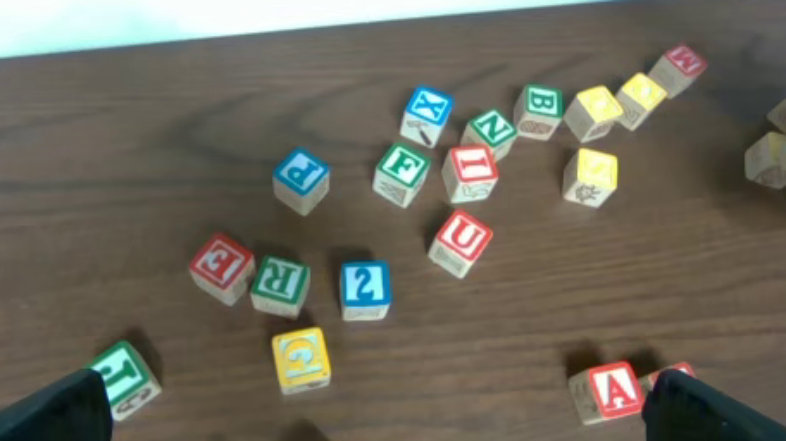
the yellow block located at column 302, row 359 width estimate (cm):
3.0
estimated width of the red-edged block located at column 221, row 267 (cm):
3.7
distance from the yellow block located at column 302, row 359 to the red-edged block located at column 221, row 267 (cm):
7.7
